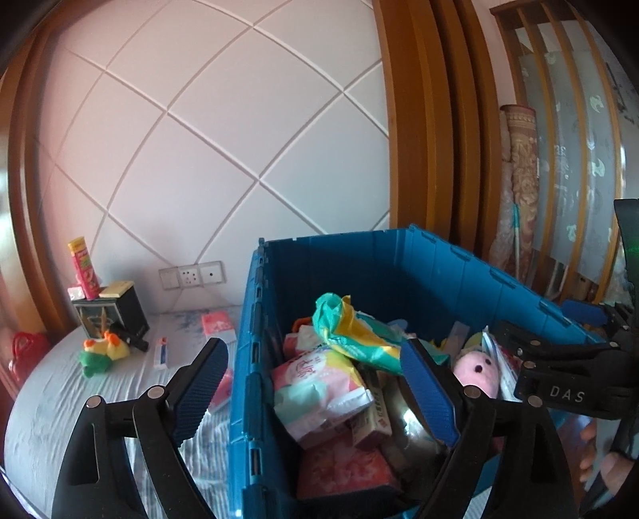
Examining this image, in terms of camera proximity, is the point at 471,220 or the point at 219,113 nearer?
the point at 219,113

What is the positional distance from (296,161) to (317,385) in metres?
0.690

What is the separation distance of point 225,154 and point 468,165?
786 mm

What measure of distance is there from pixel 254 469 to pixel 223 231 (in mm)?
736

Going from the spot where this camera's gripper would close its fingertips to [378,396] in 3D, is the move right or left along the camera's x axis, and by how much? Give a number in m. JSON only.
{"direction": "right", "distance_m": 0.054}

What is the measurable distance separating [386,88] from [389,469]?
87.2 centimetres

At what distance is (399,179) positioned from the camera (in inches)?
26.57

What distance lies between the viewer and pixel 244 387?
0.541ft

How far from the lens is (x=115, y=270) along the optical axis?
0.705 m

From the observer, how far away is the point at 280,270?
1.877 feet

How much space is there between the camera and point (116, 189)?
60.6cm

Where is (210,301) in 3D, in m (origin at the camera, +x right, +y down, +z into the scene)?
(-0.373, 0.103, 0.826)

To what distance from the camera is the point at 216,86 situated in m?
0.560

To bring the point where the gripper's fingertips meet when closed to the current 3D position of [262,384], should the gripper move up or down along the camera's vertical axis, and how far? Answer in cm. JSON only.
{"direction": "down", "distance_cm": 5.3}

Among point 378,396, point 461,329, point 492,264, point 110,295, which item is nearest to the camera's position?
point 378,396

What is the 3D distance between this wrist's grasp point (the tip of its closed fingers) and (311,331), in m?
0.146

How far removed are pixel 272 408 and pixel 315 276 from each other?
439mm

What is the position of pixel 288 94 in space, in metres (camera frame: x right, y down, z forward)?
(-0.080, -0.553, 0.616)

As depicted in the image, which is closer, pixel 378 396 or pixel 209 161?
pixel 378 396

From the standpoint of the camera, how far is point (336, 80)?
61.7cm

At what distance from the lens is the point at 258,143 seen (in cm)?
66.5

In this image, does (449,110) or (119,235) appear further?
(119,235)

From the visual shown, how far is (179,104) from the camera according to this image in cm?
55.6

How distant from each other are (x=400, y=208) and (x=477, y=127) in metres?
0.432

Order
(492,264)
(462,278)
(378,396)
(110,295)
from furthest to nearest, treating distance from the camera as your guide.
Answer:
(492,264), (110,295), (462,278), (378,396)

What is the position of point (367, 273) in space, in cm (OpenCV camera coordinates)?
(13.4, 0.2, 61.5)

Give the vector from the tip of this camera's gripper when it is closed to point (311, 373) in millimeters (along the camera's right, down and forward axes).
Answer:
(-2, 44, 51)
